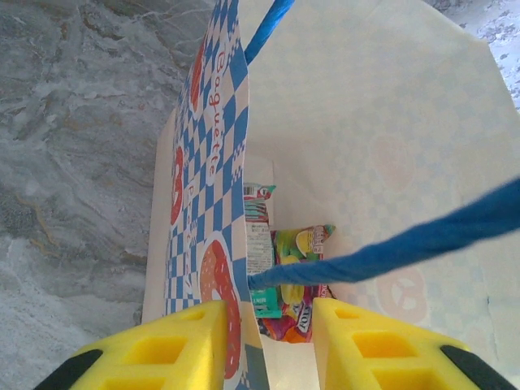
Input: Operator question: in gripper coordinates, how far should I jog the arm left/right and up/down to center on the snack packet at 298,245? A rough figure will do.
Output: Right: 3cm, down: 11cm.
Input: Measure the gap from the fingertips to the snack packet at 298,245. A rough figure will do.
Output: About 23cm.
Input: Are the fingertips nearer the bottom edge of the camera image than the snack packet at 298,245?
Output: Yes.
